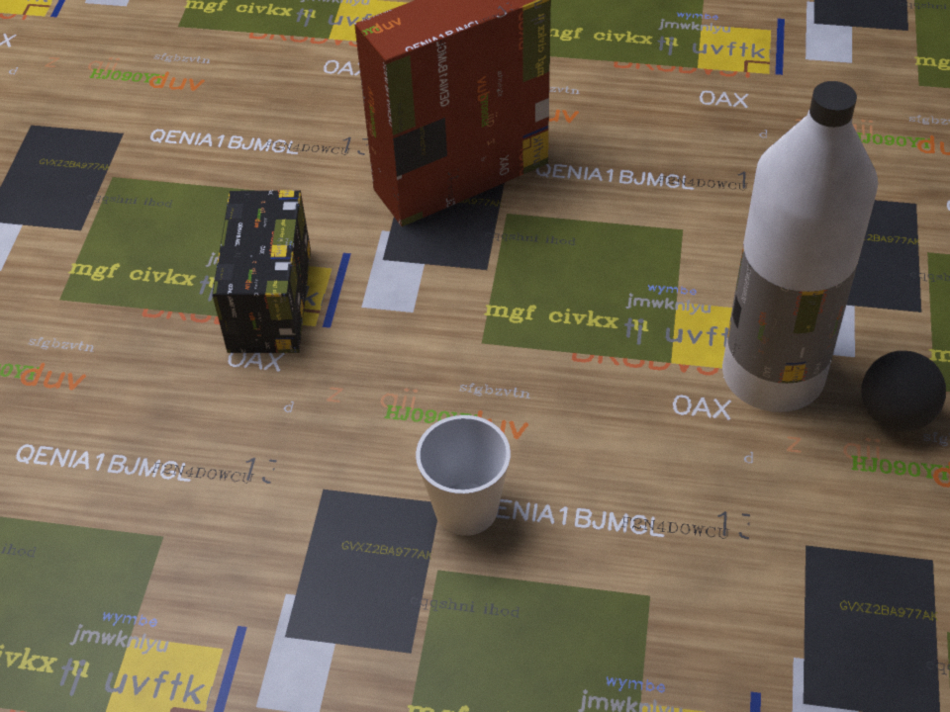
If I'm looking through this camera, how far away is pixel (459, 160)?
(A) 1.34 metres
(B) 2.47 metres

(A) 1.34 metres

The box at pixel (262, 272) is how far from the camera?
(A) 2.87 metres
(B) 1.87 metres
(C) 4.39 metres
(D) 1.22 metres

(D) 1.22 metres

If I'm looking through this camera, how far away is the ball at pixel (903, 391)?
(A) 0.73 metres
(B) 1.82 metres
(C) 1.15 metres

(C) 1.15 metres

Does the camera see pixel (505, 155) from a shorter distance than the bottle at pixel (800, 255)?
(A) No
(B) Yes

(A) No

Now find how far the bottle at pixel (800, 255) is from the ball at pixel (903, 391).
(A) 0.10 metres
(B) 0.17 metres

(B) 0.17 metres

